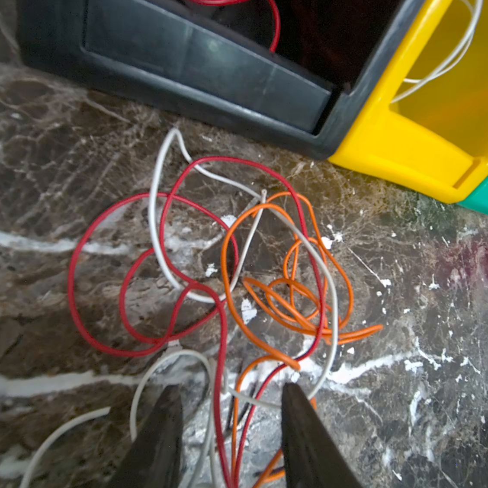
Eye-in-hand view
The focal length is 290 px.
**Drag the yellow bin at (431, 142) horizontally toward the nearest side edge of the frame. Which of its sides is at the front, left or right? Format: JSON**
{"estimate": "right"}

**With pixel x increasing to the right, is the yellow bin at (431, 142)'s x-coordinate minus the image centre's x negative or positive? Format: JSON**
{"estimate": "positive"}

